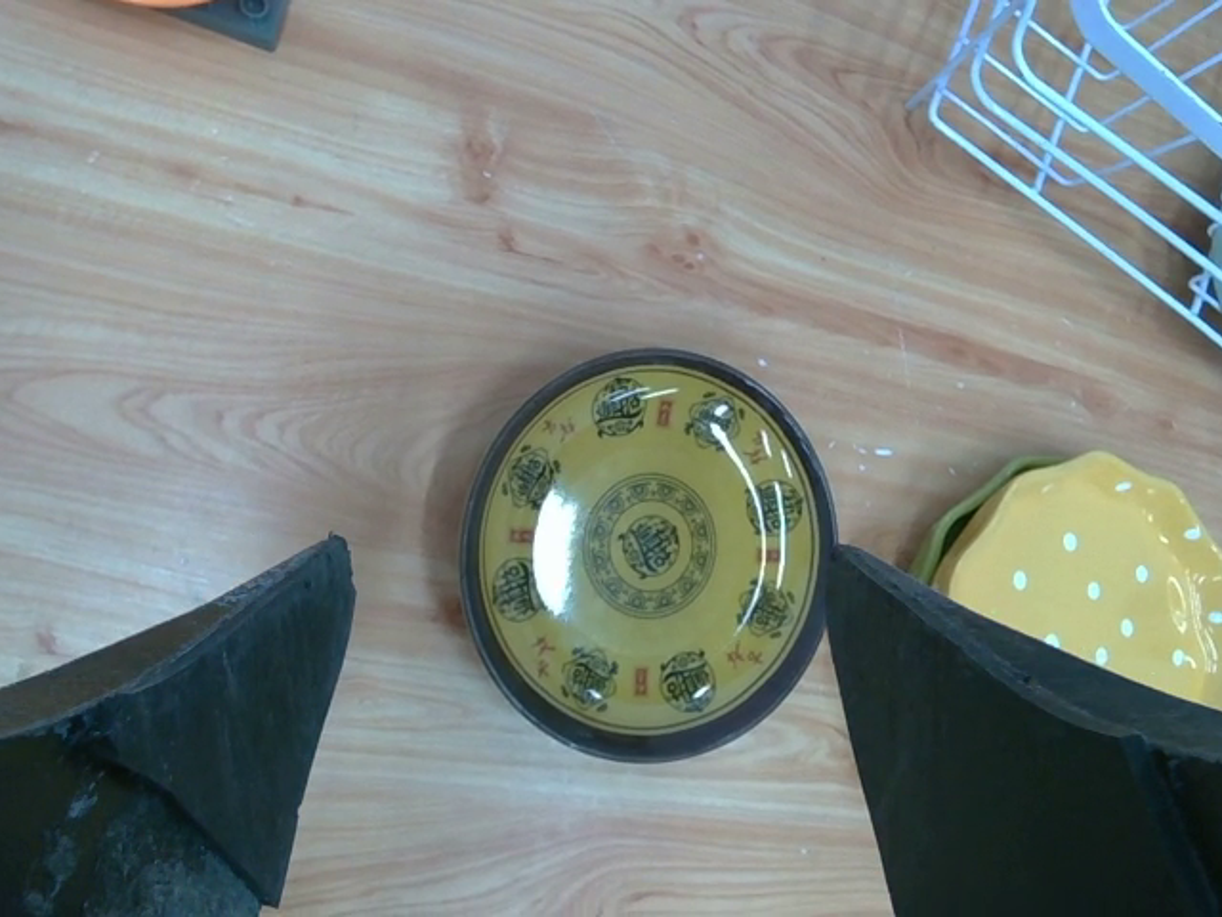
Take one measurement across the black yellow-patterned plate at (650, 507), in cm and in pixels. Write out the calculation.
Real size ≈ 14.9 cm
Edge pixels: (620, 757), (673, 351)
Size in pixels = sqrt((673 - 620)^2 + (757 - 351)^2) = 409 px
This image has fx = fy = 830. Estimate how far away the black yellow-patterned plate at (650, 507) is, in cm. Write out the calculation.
Depth = focal length * real size / size in pixels = 830 * 14.9 / 409 = 30.2 cm
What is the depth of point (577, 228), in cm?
32.4
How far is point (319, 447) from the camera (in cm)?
28.9
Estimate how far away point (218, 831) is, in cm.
9.6
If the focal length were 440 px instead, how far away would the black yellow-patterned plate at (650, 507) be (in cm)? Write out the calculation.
Depth = focal length * real size / size in pixels = 440 * 14.9 / 409 = 16.0 cm
